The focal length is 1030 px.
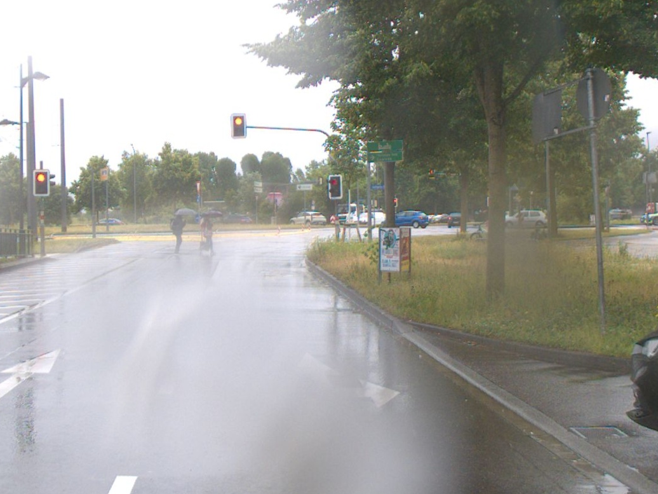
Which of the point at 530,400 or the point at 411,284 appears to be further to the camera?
the point at 411,284

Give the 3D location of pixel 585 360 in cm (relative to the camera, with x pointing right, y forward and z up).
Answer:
(278, 1140, -117)

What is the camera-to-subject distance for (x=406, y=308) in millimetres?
16190

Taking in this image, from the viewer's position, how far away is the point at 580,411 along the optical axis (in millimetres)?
8371

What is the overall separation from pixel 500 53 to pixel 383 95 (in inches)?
315

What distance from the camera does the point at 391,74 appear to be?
23.3 m

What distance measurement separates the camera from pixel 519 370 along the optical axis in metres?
10.7

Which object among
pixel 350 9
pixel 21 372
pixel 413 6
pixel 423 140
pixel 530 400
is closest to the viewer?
pixel 530 400

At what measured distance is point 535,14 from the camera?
1586cm

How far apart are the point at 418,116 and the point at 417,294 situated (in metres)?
7.48

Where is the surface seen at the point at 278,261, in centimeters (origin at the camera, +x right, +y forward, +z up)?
(-321, 6489, -88)

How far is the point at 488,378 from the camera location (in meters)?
10.1

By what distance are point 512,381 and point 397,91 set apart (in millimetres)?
13974

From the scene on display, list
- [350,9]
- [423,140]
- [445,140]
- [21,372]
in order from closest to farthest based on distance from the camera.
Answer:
1. [21,372]
2. [350,9]
3. [445,140]
4. [423,140]

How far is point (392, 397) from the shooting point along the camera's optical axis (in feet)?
30.1

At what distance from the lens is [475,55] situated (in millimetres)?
14738

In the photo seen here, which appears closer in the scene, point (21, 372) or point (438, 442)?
point (438, 442)

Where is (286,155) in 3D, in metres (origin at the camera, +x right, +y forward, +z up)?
(-3.33, 79.70, 6.81)

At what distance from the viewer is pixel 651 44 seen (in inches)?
526

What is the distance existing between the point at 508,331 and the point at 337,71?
1141cm

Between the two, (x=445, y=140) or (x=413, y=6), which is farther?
(x=445, y=140)

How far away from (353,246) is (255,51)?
10.7 m

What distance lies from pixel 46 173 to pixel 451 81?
2044 cm
